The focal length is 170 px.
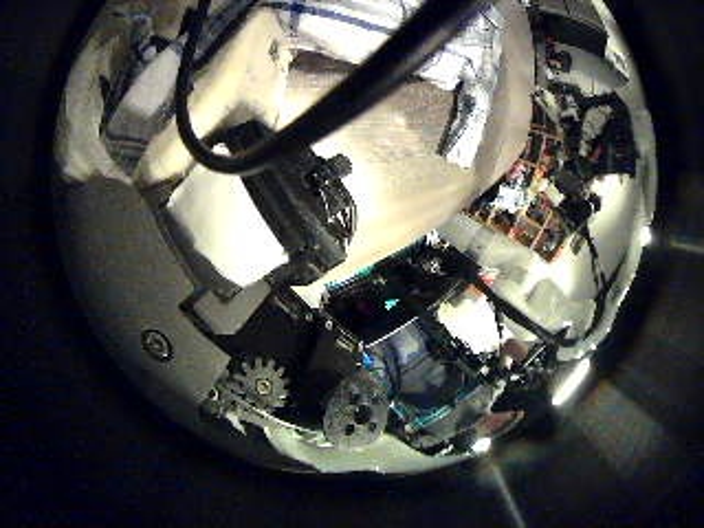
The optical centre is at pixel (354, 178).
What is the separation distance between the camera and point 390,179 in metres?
0.19

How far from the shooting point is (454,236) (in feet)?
1.29

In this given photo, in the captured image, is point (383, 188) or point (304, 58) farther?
point (383, 188)

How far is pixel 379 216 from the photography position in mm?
202

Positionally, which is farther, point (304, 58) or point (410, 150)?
point (410, 150)

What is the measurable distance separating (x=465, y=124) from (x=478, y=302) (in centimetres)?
376.5

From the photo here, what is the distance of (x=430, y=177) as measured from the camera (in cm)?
22.1

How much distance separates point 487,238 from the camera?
12.83 inches

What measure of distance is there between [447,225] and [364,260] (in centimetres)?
30.9

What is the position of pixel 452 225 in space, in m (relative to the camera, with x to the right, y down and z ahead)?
(0.266, 0.130, 0.406)

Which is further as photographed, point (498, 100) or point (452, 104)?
point (498, 100)

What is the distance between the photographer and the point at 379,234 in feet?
0.71

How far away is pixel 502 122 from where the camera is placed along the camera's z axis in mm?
295

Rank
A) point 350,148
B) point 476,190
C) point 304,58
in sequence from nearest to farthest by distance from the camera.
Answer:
point 304,58 < point 350,148 < point 476,190

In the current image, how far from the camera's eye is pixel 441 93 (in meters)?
0.17

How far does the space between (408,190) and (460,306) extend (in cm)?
380.1

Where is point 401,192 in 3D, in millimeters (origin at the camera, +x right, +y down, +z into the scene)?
(59, 18, 204)

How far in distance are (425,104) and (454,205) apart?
0.22 meters

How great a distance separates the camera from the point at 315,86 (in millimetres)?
115

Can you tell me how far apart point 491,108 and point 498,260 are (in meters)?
0.34

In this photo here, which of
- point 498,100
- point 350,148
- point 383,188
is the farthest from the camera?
point 498,100

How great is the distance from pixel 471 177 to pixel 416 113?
0.722ft

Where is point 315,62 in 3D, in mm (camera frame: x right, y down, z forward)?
(-29, -86, 107)
